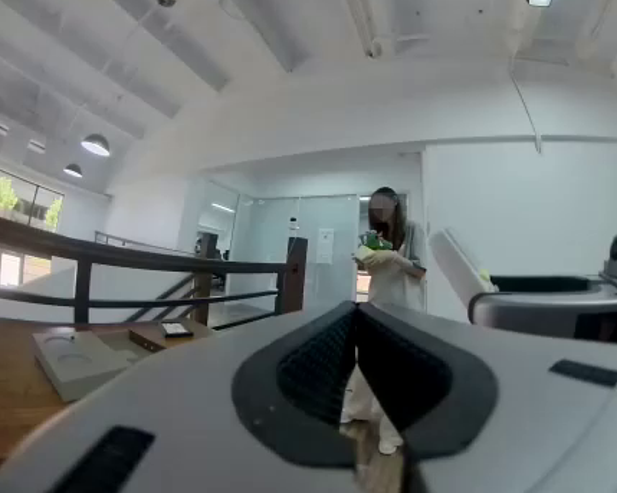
Please report the distance between the lens and pixel 321,20. In feet, please. Roughly is fine. Return JSON. -> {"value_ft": 5}
depth check: pixel 442,115 vs pixel 217,124, which is farther
Return JSON. -> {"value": "pixel 217,124"}
Is pixel 271,127 less than 3 feet out from the lens? Return JSON. -> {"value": false}
From the camera's point of view, which is nearer: pixel 455,128 or pixel 173,101? Return JSON. -> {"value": "pixel 455,128"}
Depth to pixel 156,168, please. In feet, please. Roughly is fine. Return JSON. -> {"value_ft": 12}
